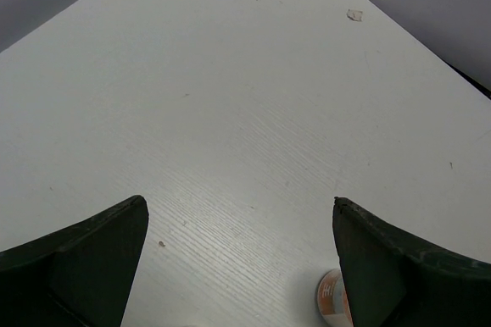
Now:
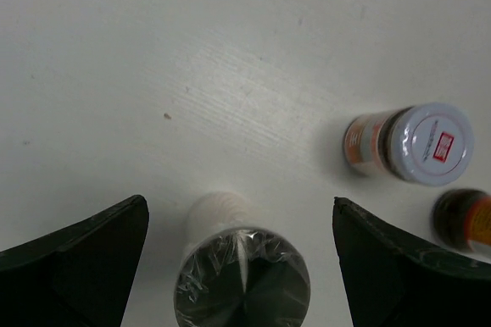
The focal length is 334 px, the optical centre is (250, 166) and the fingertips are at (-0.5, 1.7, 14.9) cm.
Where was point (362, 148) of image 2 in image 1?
[334, 299]
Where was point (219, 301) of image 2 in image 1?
out of view
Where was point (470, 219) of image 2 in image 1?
out of view
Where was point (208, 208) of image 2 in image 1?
out of view
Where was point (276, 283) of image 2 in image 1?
out of view
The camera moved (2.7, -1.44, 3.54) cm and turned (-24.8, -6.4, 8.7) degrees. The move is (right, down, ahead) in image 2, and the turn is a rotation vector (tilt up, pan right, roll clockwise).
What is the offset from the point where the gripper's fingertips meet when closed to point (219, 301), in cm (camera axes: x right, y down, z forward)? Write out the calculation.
In image 1: out of view, so can't triangulate
Depth by eye ≈ 15.6 cm
Right of the camera = (x - centre x) * depth / focal length = (219 - 250) * 15.6 / 334 = -1.4 cm
Down from the camera = (y - centre y) * depth / focal length = (301 - 166) * 15.6 / 334 = 6.3 cm
Offset = (right, down, depth) - fingertips = (-1.4, 6.3, 15.6) - (-0.5, 1.7, 14.9) = (-0.9, 4.6, 0.7) cm
Between the fingers? no
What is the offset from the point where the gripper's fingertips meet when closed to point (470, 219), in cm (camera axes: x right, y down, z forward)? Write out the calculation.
In image 1: out of view, so can't triangulate
Depth by eye ≈ 30.2 cm
Right of the camera ≈ 20.1 cm
Down from the camera ≈ 4.9 cm
Offset = (right, down, depth) - fingertips = (20.1, 4.9, 30.2) - (-0.5, 1.7, 14.9) = (20.6, 3.2, 15.3) cm
Between the fingers? no
